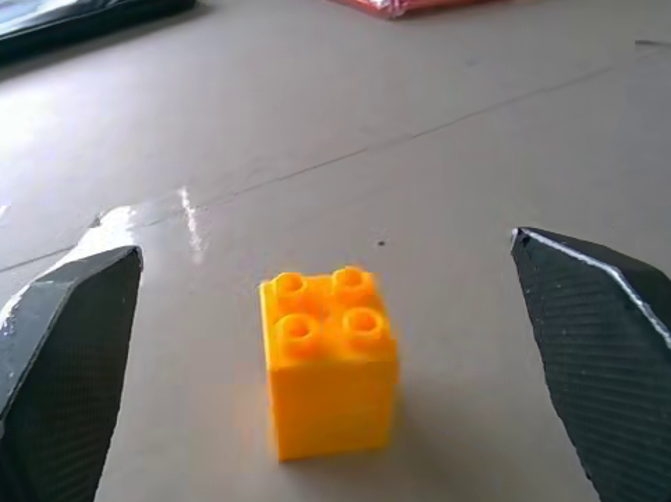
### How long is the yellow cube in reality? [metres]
I'd guess 0.045 meters.

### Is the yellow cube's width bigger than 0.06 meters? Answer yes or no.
No.

